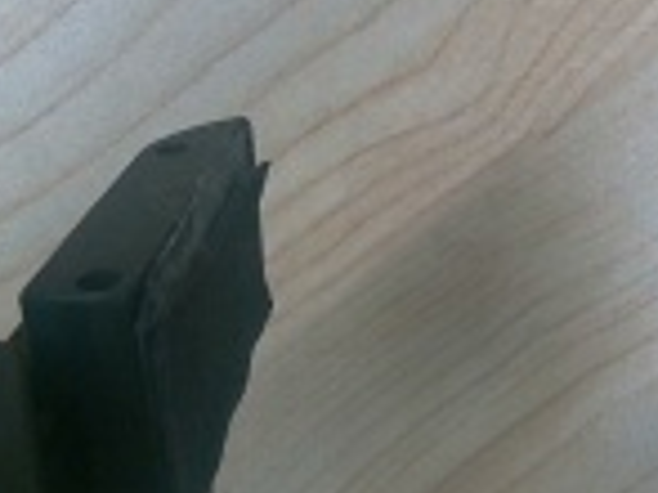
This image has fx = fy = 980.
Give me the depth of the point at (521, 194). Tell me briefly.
Measured from the camera, the point at (521, 194) is 14.0 centimetres away.
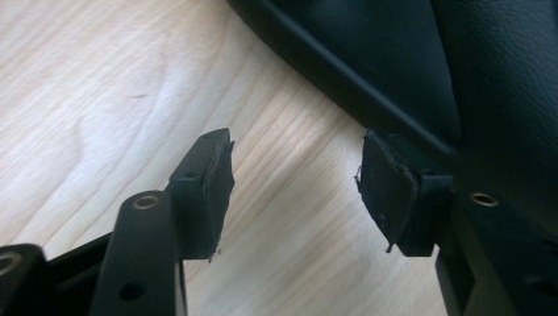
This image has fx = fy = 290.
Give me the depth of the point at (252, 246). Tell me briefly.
Measured from the camera, the point at (252, 246) is 12.5 centimetres away.
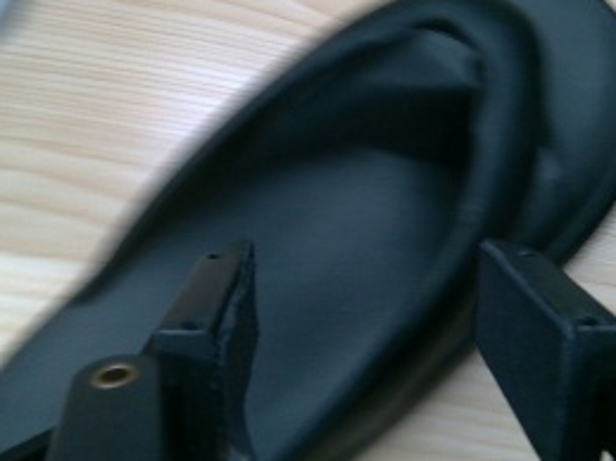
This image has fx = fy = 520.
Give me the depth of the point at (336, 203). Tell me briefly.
Measured from the camera, the point at (336, 203) is 19.1 centimetres away.
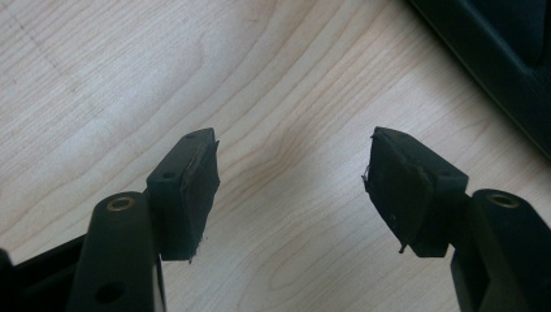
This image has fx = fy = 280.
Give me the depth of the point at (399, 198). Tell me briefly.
Measured from the camera, the point at (399, 198) is 8.8 centimetres away.
